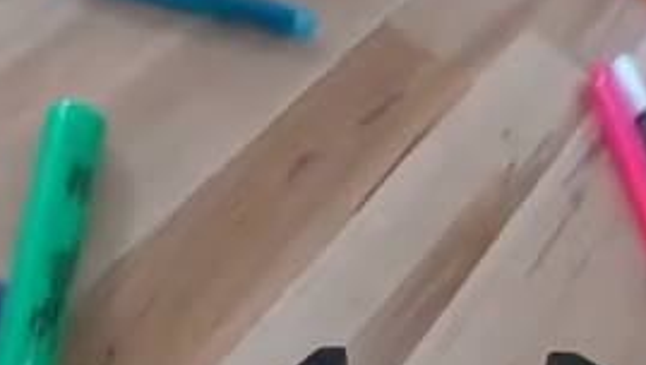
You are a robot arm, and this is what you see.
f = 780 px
[request] Quick one: depth of the spot at 447,258?
[reply] About 26.9 cm from the camera.
[request] Quick one: depth of the spot at 284,118?
[reply] About 28.1 cm from the camera.
[request] Quick one: depth of the green marker at 39,308?
[reply] About 21.3 cm from the camera.
[request] Quick one: depth of the spot at 440,118?
[reply] About 29.9 cm from the camera.
